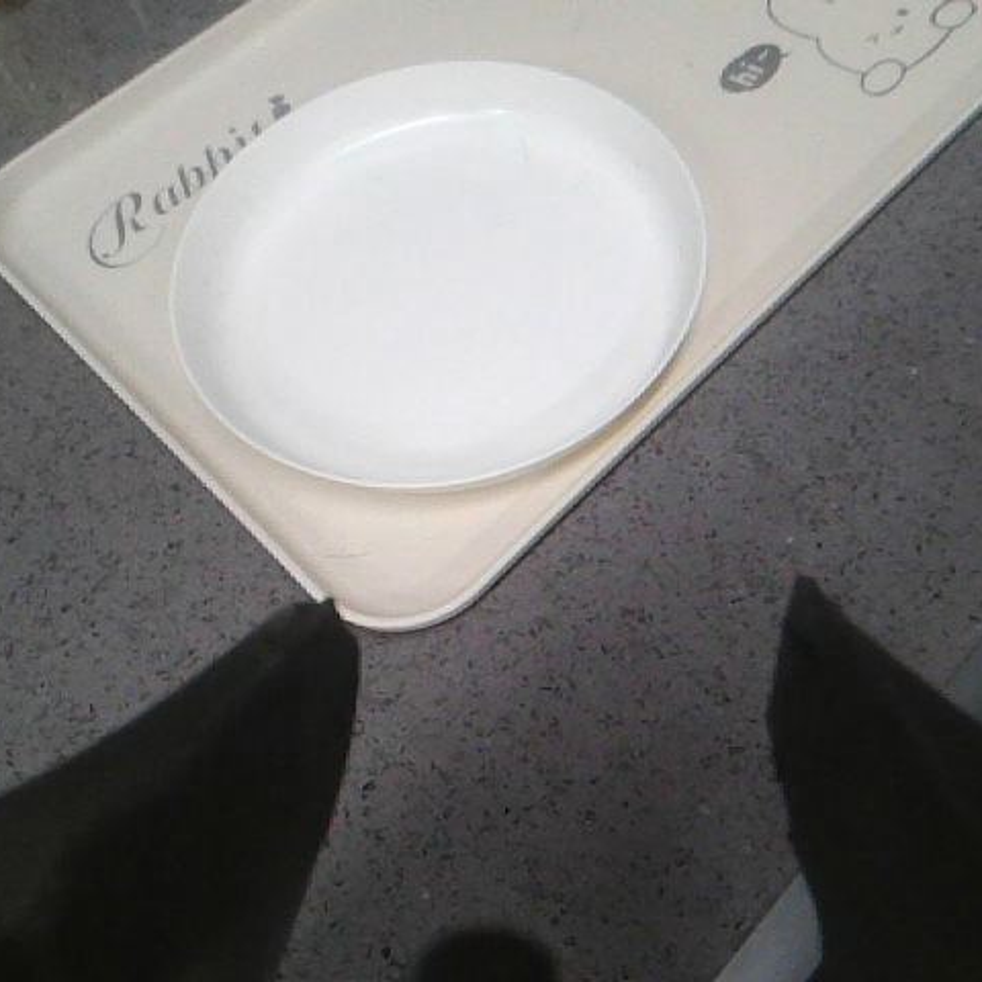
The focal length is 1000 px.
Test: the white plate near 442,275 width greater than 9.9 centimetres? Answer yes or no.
yes

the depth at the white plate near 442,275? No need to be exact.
36 centimetres

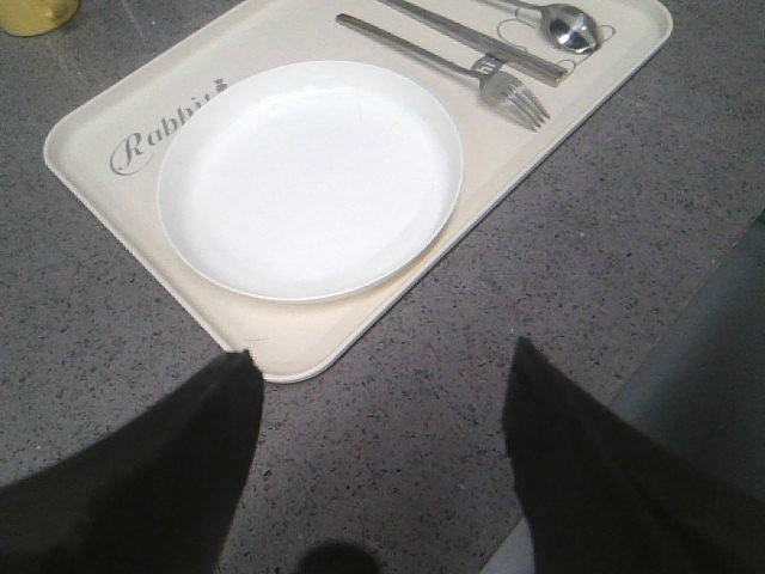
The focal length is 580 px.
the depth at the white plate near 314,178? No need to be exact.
37 centimetres

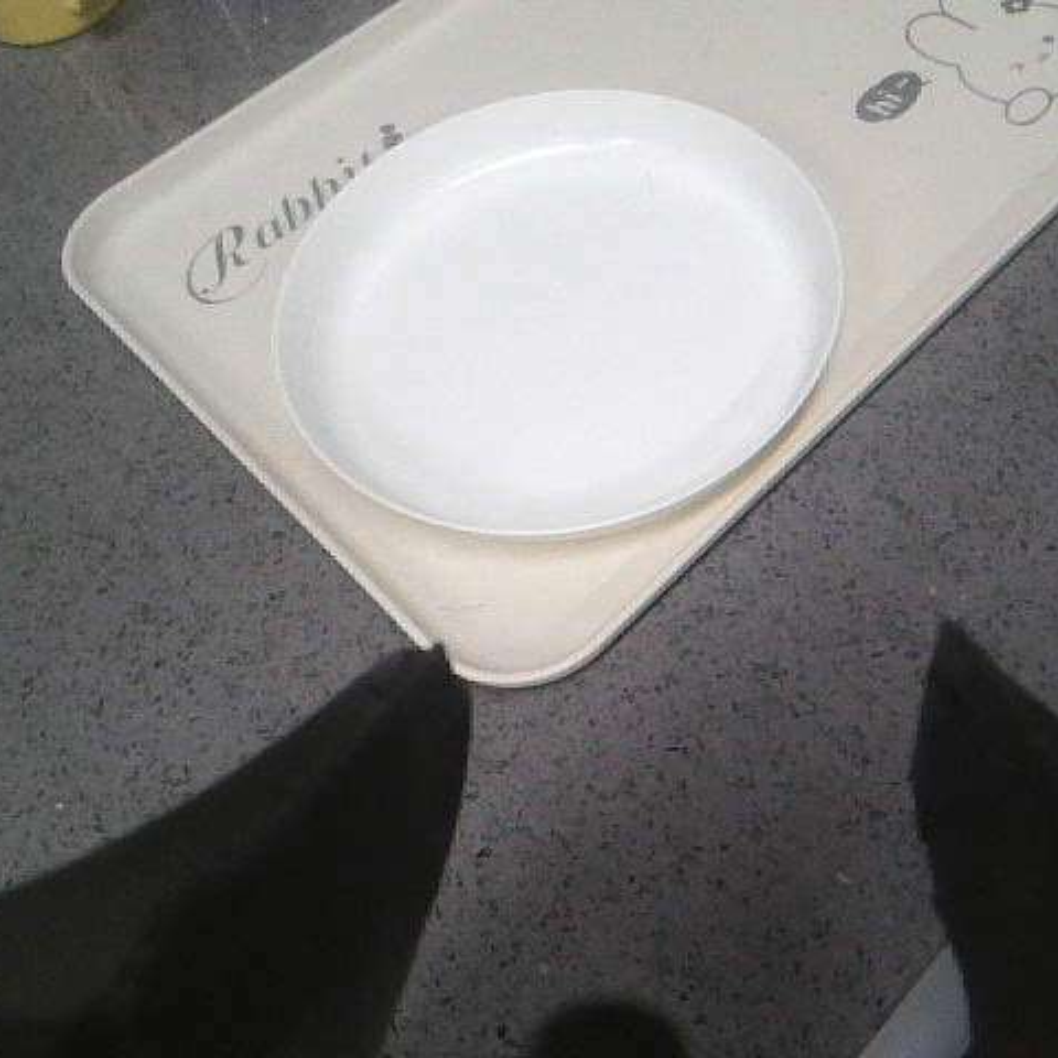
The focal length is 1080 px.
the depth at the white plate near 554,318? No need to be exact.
36 centimetres

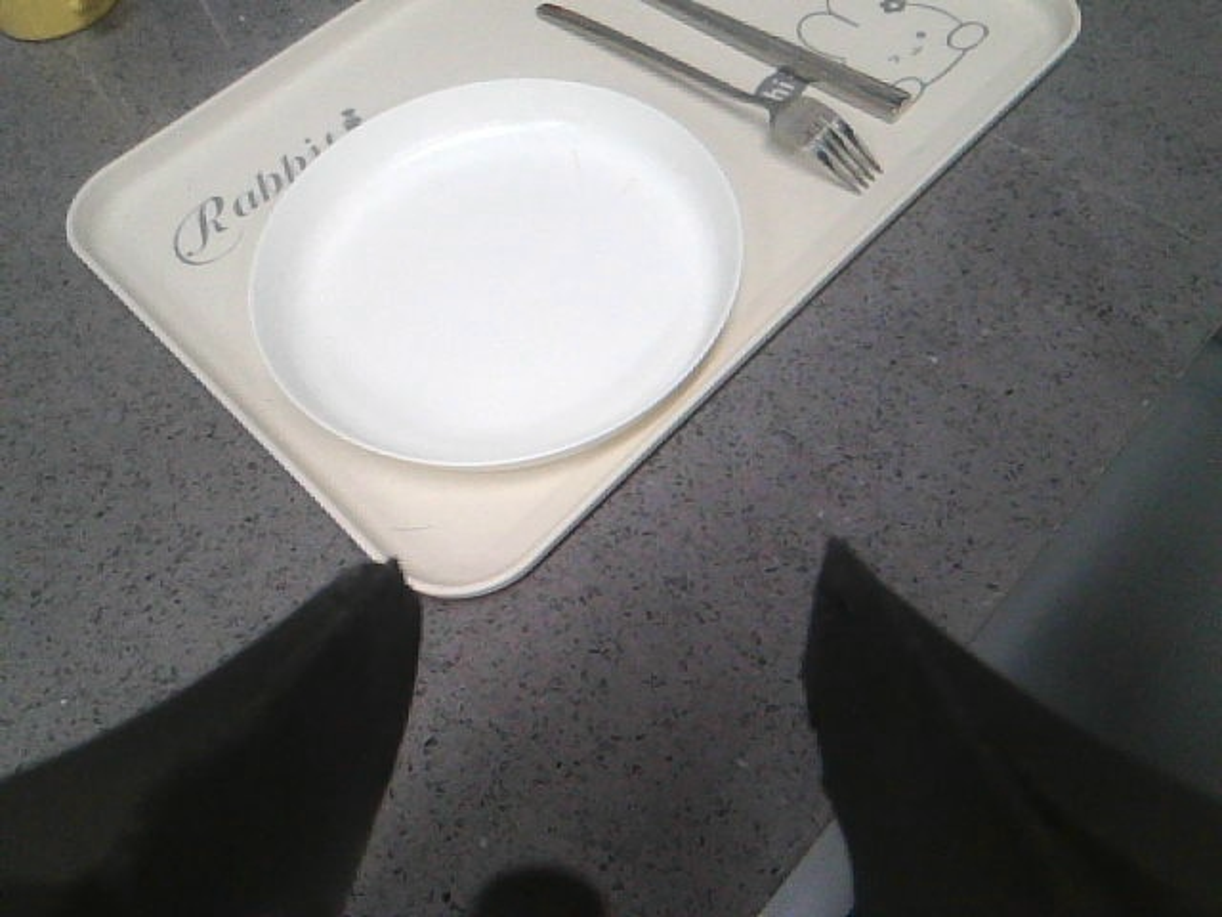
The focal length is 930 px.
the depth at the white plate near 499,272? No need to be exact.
36 centimetres

